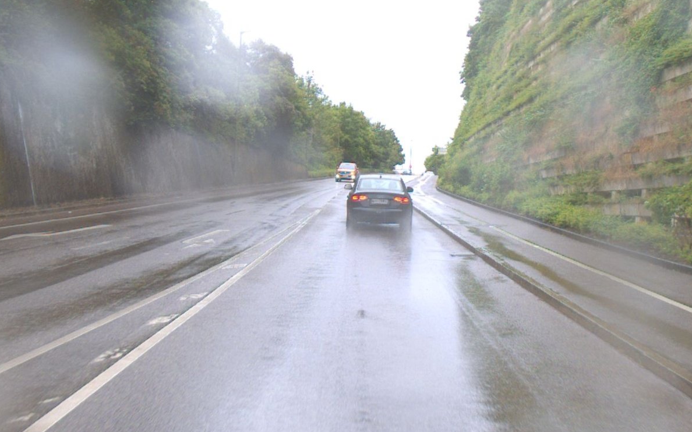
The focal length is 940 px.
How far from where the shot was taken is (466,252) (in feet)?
61.0

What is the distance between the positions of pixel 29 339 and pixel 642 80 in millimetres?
17103

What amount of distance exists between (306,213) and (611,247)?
13664 millimetres

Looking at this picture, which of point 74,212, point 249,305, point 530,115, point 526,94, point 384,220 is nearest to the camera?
point 249,305

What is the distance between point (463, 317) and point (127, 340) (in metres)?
3.66

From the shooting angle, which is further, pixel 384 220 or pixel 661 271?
pixel 384 220

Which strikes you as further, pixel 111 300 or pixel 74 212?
pixel 74 212

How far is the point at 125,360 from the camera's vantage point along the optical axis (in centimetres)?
761

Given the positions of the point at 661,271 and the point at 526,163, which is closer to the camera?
the point at 661,271

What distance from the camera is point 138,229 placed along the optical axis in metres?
21.9

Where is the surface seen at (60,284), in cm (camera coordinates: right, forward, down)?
(-362, 1217, 83)

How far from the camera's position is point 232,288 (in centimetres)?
1233

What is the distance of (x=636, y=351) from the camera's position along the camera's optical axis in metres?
8.23

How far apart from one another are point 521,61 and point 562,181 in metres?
18.4

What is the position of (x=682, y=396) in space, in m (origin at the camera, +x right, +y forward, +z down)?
(2.43, 6.75, 1.24)

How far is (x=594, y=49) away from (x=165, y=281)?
20635 millimetres

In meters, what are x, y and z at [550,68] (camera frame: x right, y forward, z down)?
(8.10, 36.81, -5.58)

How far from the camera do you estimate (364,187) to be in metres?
23.9

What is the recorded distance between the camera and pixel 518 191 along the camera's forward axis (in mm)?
31833

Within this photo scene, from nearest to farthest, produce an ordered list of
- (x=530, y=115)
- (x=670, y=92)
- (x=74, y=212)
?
(x=670, y=92), (x=74, y=212), (x=530, y=115)

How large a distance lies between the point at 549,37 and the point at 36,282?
2952cm

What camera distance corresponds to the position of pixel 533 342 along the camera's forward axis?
8812 mm

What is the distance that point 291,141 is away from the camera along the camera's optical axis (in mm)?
68643
